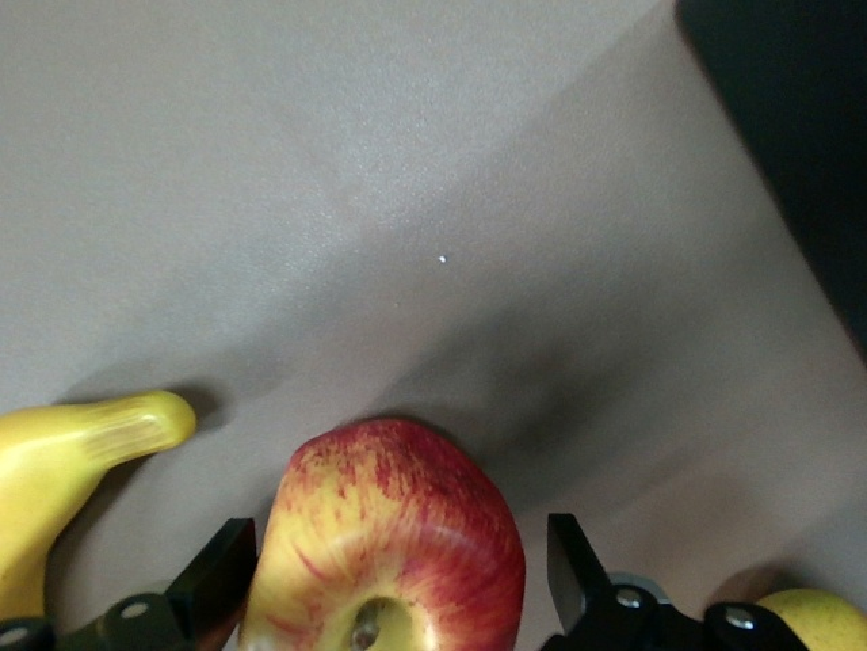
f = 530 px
Side of the curved yellow banana near x=58, y=448 with respect to the end effector: left or right? Reply in plain English.
Should be left.
In this image, how far are the gripper's fingertips from the apple near x=393, y=552? Reply in plain English.
approx 5.7 cm
Relative to the claw's center line in the wrist camera, how far up or down is the curved yellow banana near x=58, y=448? Reply in plain English.
Roughly 3.3 cm up.
